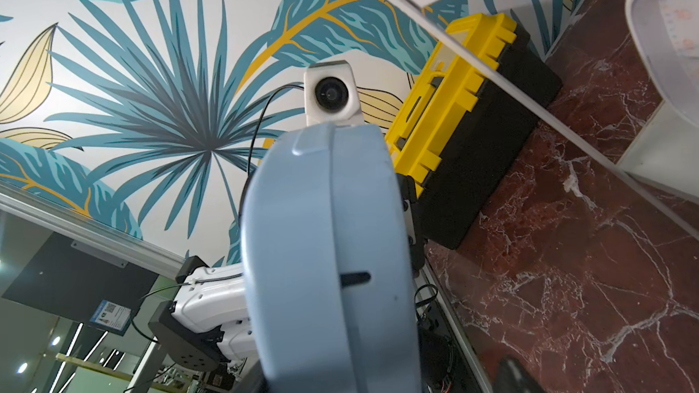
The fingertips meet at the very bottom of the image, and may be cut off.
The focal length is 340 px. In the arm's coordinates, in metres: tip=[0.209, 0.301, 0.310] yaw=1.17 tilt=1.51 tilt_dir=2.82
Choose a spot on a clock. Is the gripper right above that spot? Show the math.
Clock: pixel (326, 276)
Spot straight below the gripper: (385, 373)
Error right in the image ≈ 0.022 m, ignoring height (the point only appears left of the landing spot because of the viewpoint)
Error up in the image ≈ 0.000 m
Image right, in the arm's axes = (cos(yaw), sin(yaw)) = (cos(1.17), sin(1.17)) = (0.390, 0.921)
Image up, in the arm's axes = (-sin(yaw), cos(yaw)) = (-0.921, 0.390)
Move = error right × image right + error up × image up = 0.022 × (0.390, 0.921) + 0.000 × (-0.921, 0.390) = (0.009, 0.020) m
Target = tip + move = (0.209, 0.301) + (0.009, 0.020) = (0.218, 0.321) m
Length of the move = √(0.009² + 0.020²) = 0.022 m
Lined up (within 0.02 m)? 0.022 ≥ 0.02, so no
